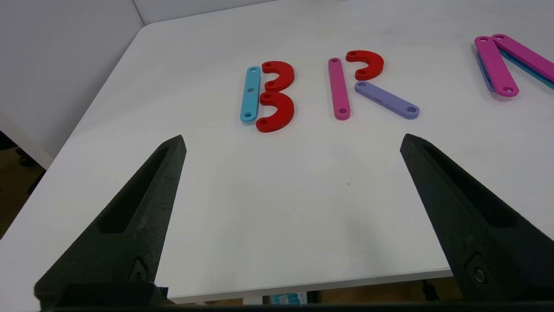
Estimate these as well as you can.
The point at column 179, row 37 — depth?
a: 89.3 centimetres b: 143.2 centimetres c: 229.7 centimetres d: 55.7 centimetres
d: 55.7 centimetres

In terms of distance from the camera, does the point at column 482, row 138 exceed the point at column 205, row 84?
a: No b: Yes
a: No

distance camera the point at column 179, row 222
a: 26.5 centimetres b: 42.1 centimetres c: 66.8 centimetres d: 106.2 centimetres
a: 26.5 centimetres

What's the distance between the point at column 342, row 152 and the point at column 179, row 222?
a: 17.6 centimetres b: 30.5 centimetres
a: 17.6 centimetres

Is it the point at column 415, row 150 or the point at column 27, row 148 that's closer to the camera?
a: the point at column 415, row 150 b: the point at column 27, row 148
a: the point at column 415, row 150

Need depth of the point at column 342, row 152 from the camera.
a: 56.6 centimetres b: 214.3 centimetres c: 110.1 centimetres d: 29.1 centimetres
d: 29.1 centimetres

